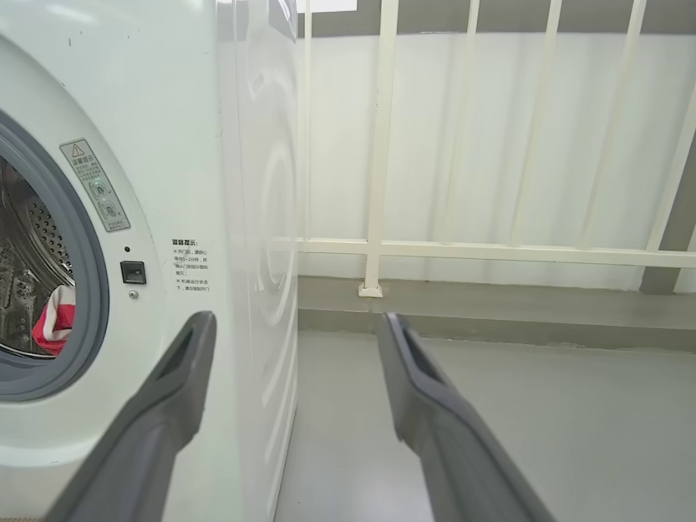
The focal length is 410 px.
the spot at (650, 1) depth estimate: 1.080 metres
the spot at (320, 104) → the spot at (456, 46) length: 0.378 metres
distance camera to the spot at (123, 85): 0.274 metres
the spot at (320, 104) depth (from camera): 1.122 metres
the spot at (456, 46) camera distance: 1.100 metres
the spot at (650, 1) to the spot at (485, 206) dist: 0.621 metres
